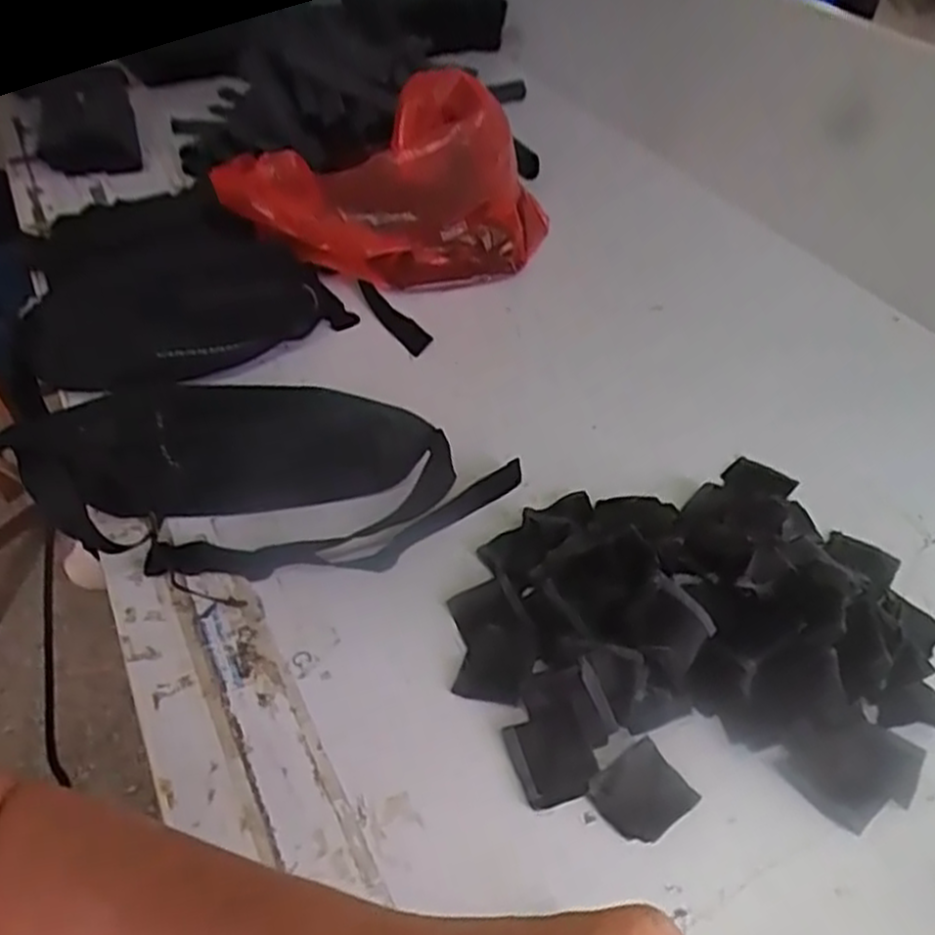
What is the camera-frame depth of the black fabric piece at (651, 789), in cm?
46.5
